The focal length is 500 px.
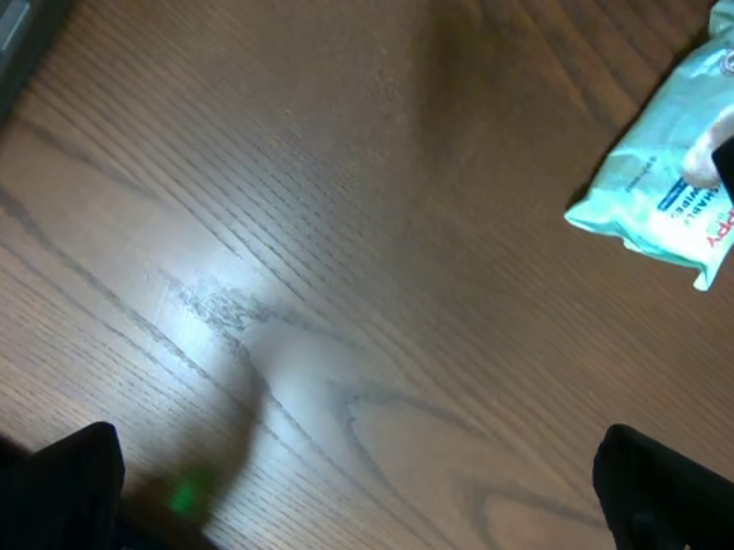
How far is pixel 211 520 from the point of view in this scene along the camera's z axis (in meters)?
0.338

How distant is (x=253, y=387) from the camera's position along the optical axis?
1.020 feet

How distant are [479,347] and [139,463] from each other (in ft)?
0.774

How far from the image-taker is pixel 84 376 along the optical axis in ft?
1.013

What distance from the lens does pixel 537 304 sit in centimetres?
29.7

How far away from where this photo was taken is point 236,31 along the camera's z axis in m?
0.256

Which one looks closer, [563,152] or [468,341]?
[563,152]

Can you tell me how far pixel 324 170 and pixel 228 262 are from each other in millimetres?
78

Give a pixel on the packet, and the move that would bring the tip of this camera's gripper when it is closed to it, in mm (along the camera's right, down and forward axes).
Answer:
(684,161), offset (161, -91, 154)

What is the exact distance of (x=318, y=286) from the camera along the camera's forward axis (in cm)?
29.3

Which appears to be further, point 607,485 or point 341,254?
point 341,254

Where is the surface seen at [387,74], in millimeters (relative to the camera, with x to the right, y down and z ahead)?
(11, -106, 262)

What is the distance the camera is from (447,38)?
0.258 m

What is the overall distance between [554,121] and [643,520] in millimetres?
231

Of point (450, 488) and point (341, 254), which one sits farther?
point (450, 488)

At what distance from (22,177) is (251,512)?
255 mm

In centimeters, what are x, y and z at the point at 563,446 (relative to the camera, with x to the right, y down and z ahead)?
(12.7, 11.2, 32.3)

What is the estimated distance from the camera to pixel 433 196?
11.01 inches
